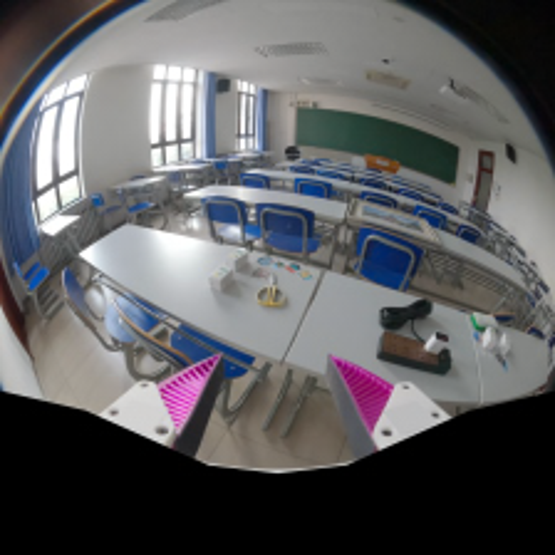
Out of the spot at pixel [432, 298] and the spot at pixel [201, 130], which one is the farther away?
spot at pixel [201, 130]

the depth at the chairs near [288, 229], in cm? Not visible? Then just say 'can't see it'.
134

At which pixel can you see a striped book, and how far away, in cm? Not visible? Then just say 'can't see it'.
can't see it

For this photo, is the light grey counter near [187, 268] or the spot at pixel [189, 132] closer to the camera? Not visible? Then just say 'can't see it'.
light grey counter near [187, 268]

